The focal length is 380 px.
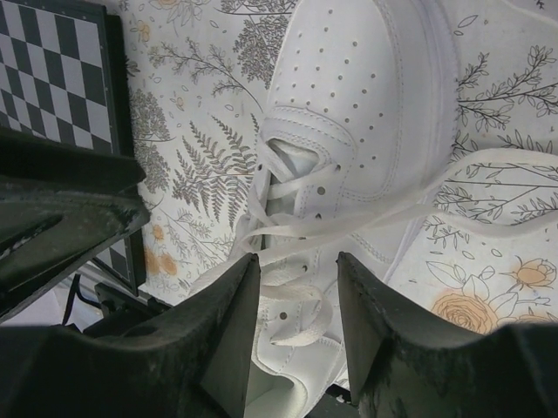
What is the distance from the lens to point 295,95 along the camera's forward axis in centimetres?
18.1

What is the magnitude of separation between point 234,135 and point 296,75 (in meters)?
0.130

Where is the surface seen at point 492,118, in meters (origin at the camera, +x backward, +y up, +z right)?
(-0.186, 0.046, 0.109)

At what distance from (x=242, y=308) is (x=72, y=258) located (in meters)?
0.108

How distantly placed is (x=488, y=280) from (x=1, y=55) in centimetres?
57.2

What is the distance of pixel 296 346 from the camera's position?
18.8cm

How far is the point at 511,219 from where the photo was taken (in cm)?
19.6

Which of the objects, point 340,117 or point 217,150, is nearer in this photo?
point 340,117

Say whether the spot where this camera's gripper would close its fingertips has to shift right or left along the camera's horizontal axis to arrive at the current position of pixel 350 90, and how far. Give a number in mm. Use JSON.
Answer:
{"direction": "right", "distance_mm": 24}

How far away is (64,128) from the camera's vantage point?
435mm

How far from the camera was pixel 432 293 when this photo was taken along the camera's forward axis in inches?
9.45

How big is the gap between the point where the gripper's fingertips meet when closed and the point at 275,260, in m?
0.030

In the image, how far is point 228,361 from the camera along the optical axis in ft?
0.288

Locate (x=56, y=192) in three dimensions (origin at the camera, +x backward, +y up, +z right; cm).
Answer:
(-16.1, 0.7, -9.3)

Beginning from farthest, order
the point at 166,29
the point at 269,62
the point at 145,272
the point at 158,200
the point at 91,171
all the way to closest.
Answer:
the point at 145,272 > the point at 158,200 > the point at 166,29 > the point at 269,62 > the point at 91,171

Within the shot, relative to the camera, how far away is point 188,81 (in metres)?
0.314

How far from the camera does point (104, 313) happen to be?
1.909 feet

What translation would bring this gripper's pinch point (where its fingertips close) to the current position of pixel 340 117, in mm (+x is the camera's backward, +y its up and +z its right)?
(-21, 61, 20)

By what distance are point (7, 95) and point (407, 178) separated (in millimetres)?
542

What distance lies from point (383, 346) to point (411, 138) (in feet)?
0.410

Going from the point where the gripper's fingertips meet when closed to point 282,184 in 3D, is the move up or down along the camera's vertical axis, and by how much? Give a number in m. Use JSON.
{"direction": "up", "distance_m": 0.032}

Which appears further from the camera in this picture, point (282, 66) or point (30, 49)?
point (30, 49)

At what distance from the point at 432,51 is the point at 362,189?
0.069 meters

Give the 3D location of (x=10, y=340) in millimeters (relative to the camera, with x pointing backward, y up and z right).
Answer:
(-35, -12, -24)

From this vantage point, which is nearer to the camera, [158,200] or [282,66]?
[282,66]

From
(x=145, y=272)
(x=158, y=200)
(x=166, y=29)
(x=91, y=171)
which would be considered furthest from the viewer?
(x=145, y=272)

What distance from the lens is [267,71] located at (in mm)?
263
